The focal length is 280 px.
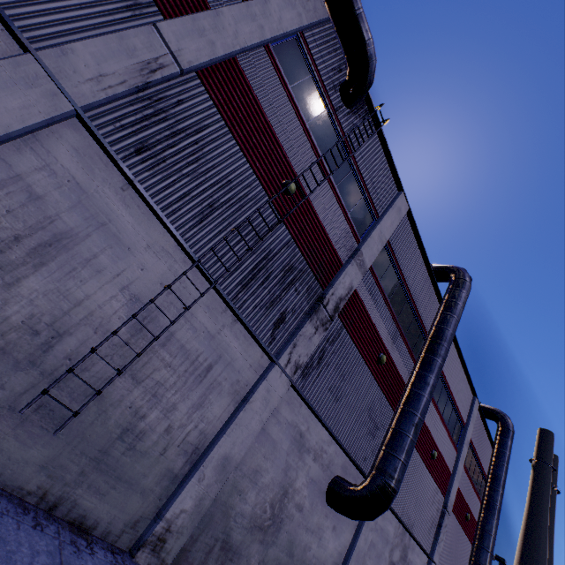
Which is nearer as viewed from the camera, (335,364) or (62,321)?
(62,321)

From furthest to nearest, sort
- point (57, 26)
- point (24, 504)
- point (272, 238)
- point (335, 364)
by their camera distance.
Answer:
point (335, 364) → point (272, 238) → point (57, 26) → point (24, 504)

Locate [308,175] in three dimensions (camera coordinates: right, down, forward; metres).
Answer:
(0.85, -3.51, 9.25)

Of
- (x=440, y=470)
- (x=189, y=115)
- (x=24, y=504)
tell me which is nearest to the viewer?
(x=24, y=504)

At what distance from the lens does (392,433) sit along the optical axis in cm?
998

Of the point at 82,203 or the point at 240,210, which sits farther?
the point at 240,210

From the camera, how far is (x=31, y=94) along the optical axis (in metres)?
4.67

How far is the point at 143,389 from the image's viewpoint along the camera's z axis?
593cm

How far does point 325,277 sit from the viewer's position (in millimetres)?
9742

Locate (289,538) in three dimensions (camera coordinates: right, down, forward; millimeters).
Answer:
(200, 7738, 8523)

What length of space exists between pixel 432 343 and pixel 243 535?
9560mm

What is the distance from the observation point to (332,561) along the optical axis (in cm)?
981

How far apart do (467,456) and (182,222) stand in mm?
23793

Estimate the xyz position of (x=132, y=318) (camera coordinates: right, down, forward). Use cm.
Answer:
(-294, 70, 555)

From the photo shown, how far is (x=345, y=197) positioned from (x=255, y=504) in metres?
10.3

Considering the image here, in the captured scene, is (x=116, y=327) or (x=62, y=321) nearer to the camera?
(x=62, y=321)

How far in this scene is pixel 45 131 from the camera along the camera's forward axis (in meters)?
4.94

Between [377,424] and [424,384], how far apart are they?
104 inches

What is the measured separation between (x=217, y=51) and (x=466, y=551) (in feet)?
97.0

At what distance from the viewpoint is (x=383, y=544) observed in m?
12.0

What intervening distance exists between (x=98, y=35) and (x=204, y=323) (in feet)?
19.9

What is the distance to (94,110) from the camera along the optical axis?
5.42 metres

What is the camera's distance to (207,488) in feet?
21.7
